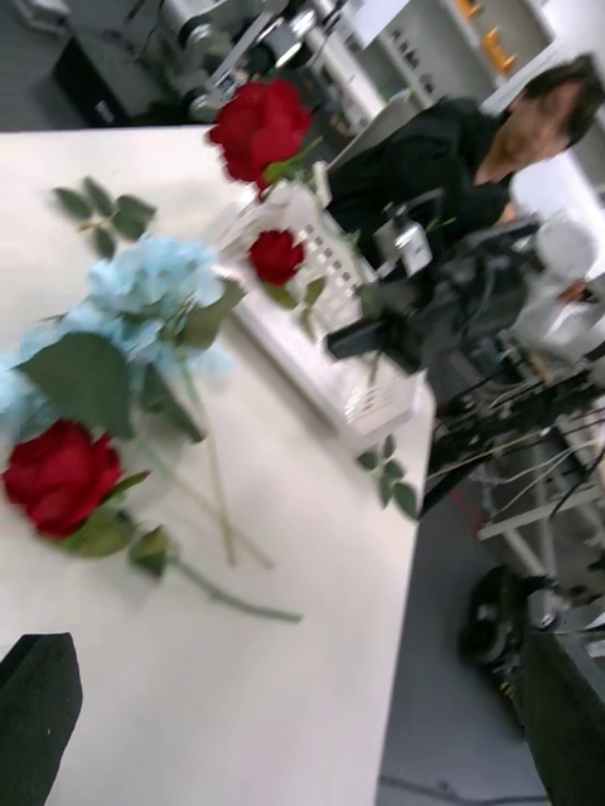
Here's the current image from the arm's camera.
Width-wise, the red rose at pixel (x=57, y=480) comes in at 6.7 cm.
From the viewpoint of this photo, the red rose at pixel (x=57, y=480) is 32.4 cm away.
The estimated distance from the red rose at pixel (x=57, y=480) to the flower stem at pixel (x=192, y=574) is 16.0 cm.
